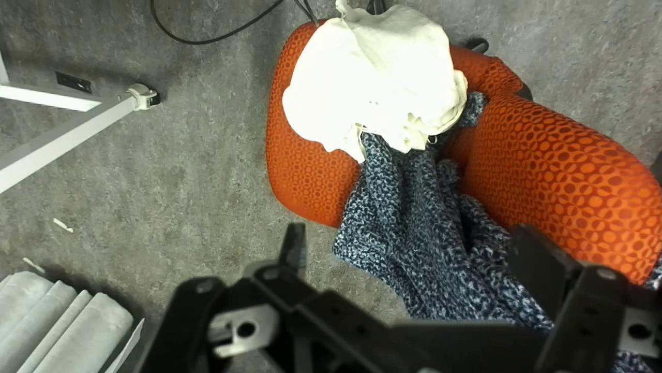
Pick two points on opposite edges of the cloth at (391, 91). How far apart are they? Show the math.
Actual span ≈ 34.2 cm
Opposite edges: (306, 44), (452, 125)
Apparent span = √((452 - 306)² + (125 - 44)²) = 167 px
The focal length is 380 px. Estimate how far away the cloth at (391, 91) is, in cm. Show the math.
Distance = focal length × actual span / apparent span = 380 × 34.2 / 167 = 77.8 cm
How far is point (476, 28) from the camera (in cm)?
120.1
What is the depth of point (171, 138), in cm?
155.4
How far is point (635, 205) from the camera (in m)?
0.41
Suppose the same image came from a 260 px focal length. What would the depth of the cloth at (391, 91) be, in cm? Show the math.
Distance = focal length × actual span / apparent span = 260 × 34.2 / 167 = 53.2 cm
